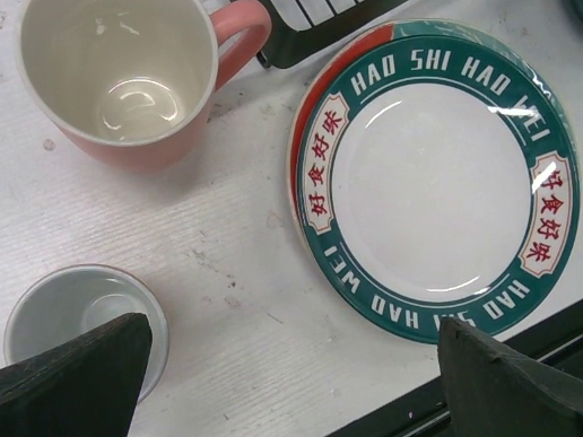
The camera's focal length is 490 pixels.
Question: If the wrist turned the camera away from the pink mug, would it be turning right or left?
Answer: Right.

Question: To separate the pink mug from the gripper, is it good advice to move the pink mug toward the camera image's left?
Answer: Yes.

